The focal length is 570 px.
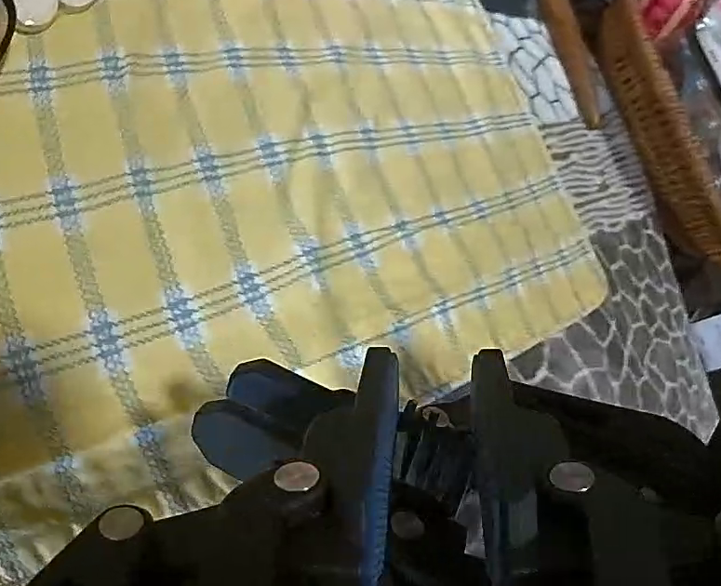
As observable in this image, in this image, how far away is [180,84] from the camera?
208 mm

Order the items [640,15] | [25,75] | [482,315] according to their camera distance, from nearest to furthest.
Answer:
[25,75], [482,315], [640,15]

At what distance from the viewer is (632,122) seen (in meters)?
0.416

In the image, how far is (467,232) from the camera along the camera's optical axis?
0.939 ft

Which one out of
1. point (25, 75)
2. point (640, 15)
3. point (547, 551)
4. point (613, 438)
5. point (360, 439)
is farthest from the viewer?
point (640, 15)

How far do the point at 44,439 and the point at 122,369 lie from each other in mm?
35

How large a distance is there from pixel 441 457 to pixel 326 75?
0.641 ft

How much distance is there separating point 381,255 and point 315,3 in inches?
5.29

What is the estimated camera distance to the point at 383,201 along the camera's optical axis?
259 mm

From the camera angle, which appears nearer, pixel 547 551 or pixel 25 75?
pixel 547 551

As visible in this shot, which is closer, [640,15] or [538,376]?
[538,376]

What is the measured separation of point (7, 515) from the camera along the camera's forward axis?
0.444ft

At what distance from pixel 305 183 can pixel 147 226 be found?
0.073 meters

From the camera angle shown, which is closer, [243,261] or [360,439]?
[360,439]

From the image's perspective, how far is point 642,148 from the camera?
417 millimetres

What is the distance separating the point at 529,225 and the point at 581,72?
0.589ft

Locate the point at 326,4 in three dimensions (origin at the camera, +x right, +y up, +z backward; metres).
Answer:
(-0.021, 0.146, -0.268)

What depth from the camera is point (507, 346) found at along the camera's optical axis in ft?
0.929

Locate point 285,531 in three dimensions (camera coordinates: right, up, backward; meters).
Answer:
(-0.011, -0.032, -0.072)

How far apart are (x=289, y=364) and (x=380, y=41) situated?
7.14 inches

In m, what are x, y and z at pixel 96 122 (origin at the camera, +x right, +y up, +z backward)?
(-0.095, 0.057, -0.182)

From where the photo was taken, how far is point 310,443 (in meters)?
0.092

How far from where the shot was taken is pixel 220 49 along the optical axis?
22.2 centimetres
